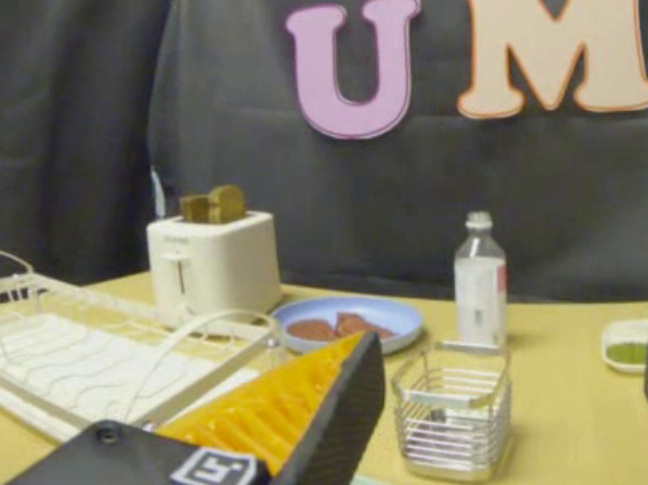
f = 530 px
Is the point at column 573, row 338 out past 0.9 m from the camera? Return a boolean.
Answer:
false
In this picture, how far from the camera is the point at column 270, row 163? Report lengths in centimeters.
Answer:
113.4
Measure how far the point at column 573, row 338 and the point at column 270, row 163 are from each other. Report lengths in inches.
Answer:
29.8
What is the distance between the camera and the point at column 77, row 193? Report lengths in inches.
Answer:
42.9
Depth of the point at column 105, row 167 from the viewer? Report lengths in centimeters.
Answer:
113.5
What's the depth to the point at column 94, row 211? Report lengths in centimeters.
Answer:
112.7
